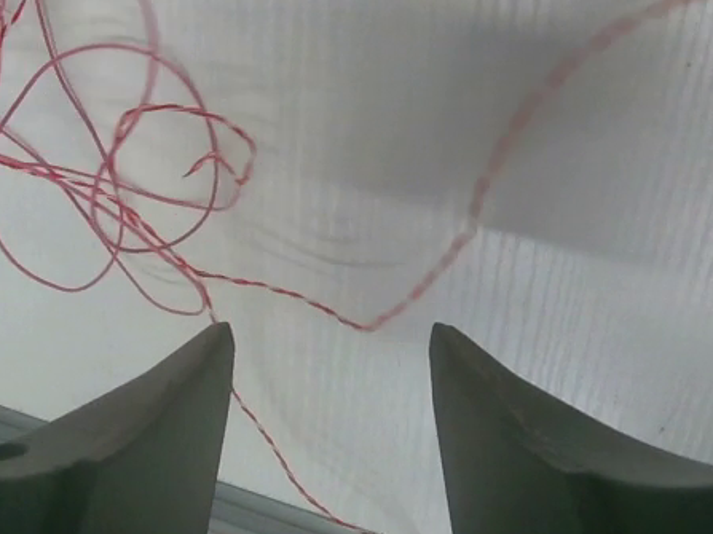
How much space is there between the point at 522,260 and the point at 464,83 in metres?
0.05

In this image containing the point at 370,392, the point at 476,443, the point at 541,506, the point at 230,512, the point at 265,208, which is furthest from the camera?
the point at 230,512

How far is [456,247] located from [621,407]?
0.233 feet

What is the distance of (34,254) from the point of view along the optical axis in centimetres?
24.9

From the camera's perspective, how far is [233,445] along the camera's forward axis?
260 mm

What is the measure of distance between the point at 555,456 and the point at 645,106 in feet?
0.36

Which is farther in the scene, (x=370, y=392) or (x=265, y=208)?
(x=370, y=392)

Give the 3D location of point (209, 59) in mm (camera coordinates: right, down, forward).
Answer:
(-44, -63, 187)

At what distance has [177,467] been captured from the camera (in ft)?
0.33

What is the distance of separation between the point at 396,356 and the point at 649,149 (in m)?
0.10

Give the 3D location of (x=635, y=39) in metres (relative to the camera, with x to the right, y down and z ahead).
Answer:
(0.066, -0.054, 0.149)

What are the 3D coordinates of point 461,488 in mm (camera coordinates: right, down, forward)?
(20, 42, 117)

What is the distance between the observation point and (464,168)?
17.6cm

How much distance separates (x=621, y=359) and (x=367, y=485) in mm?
111

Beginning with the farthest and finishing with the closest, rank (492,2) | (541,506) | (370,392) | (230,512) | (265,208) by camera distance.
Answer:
(230,512), (370,392), (265,208), (492,2), (541,506)

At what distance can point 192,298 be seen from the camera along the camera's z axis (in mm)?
231

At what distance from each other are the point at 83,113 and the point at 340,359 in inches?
4.85

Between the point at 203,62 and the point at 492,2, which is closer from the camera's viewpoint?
the point at 492,2

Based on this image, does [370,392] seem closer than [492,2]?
No

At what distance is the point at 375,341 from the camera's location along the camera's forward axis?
0.697 ft

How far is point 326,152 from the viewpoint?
0.19m

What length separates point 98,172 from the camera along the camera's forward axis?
0.22 meters

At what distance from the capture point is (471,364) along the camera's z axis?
11.7cm
